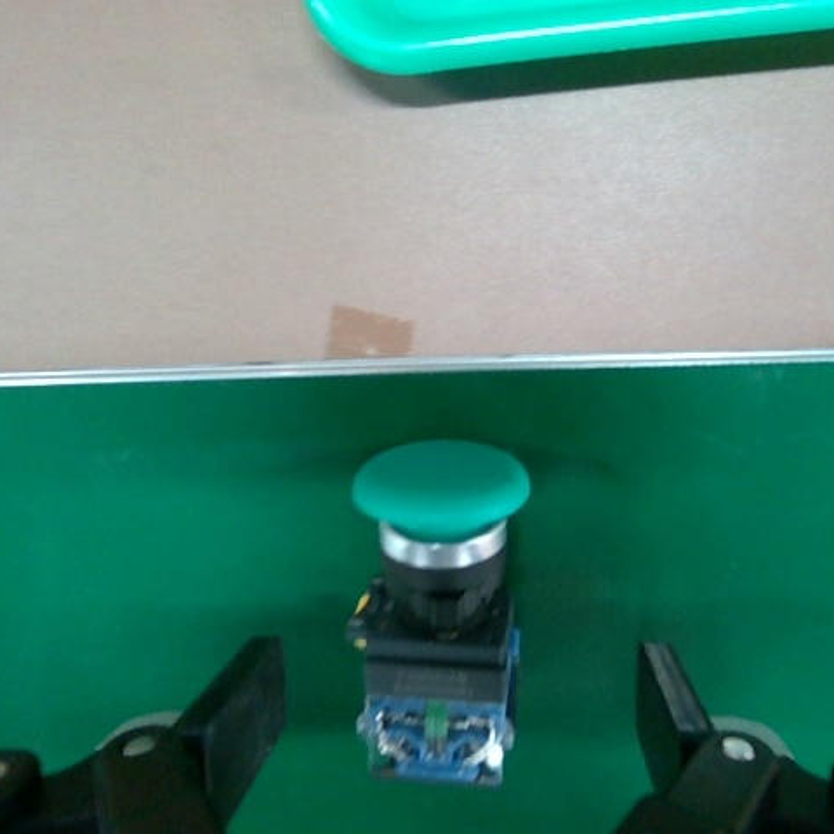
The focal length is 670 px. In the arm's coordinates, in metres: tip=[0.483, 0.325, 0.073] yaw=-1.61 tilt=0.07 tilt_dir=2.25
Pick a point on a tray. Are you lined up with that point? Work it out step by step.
Tray: at (391, 35)
Spot straight below the gripper: (465, 664)
Gap right in the image: about -0.023 m
Gap up in the image: about 0.164 m
Image right, in the arm's axes = (cos(yaw), sin(yaw)) = (cos(-1.61), sin(-1.61)) = (-0.039, -0.999)
Image up, in the arm's axes = (-sin(yaw), cos(yaw)) = (0.999, -0.039)
Move = gap right * image right + gap up * image up = -0.023 * (-0.039, -0.999) + 0.164 * (0.999, -0.039) = (0.165, 0.017) m
Target = tip + move = (0.483, 0.325) + (0.165, 0.017) = (0.648, 0.342) m
Length of the move = sqrt(0.165^2 + 0.017^2) = 0.166 m
Lined up (within 0.02 m)? 0.166 >= 0.02, so no
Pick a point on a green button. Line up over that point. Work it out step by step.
Green button: at (438, 490)
Spot straight below the gripper: (465, 664)
Gap right in the image: about -0.004 m
Gap up in the image: about 0.047 m
Image right, in the arm's axes = (cos(yaw), sin(yaw)) = (cos(-1.61), sin(-1.61)) = (-0.039, -0.999)
Image up, in the arm's axes = (-sin(yaw), cos(yaw)) = (0.999, -0.039)
Move = gap right * image right + gap up * image up = -0.004 * (-0.039, -0.999) + 0.047 * (0.999, -0.039) = (0.047, 0.002) m
Target = tip + move = (0.483, 0.325) + (0.047, 0.002) = (0.530, 0.327) m
Length of the move = sqrt(0.047^2 + 0.002^2) = 0.047 m
Already lined up (within 0.02 m)? 0.047 >= 0.02, so no
